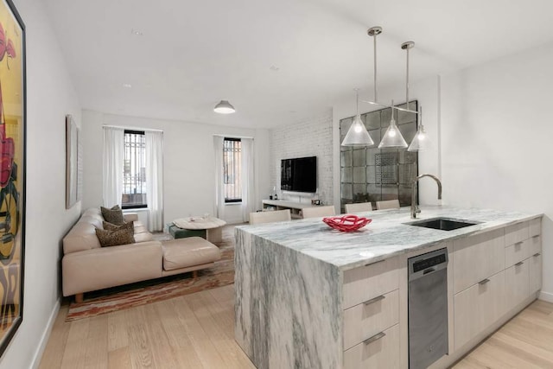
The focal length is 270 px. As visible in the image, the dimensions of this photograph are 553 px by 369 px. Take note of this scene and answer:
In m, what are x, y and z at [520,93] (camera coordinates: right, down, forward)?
(2.58, -0.96, 2.88)

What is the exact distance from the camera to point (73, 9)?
85.7 inches

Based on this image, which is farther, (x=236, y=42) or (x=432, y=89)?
(x=432, y=89)

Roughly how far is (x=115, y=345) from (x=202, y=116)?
4.68 m

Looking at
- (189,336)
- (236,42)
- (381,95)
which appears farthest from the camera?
(381,95)

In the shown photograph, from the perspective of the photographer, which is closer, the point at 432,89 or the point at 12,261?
the point at 12,261

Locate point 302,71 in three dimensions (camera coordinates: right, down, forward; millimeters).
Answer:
(331, -1422, 3424)

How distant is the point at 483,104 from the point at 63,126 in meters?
4.71

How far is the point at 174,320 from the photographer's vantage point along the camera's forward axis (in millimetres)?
2447

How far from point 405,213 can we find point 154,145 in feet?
17.8

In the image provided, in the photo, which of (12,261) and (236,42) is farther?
(236,42)

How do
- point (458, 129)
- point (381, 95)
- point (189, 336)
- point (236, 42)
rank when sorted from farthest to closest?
point (381, 95)
point (458, 129)
point (236, 42)
point (189, 336)

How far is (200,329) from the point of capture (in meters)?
2.29

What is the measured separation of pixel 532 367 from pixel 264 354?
5.87 ft

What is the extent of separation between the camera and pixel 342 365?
122cm

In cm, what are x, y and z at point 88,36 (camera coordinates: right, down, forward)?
(-177, -139, 257)

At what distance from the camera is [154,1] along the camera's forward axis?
6.79 feet

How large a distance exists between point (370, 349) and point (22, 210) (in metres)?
1.93

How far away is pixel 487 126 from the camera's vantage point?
313 centimetres

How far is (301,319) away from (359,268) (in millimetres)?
426

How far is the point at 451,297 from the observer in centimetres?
174

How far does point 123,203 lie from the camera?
19.6 feet

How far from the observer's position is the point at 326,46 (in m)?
2.76
